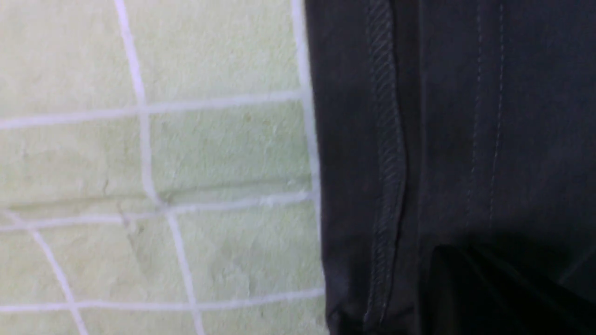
**Question:** At what distance from the camera does the point at x=95, y=79 appear, in centimetres? Number only.
**Answer:** 12.3

**Question:** Is the point at x=211, y=224 more than 6 cm from where the picture was taken? Write 1 for yes and 0 for no.
**Answer:** 1

**Question:** So how far away from us is the point at x=118, y=111 in this picture, in centimetres? Number only.
**Answer:** 12.7

**Question:** Estimate, in the real 3D scene, the distance from the point at x=118, y=111 to the point at x=562, y=186. [centimetres] Number only.
**Answer:** 13.1

**Question:** What's the distance between the point at x=252, y=288 and the point at x=343, y=52, in centimetres? Number only.
**Answer:** 8.6

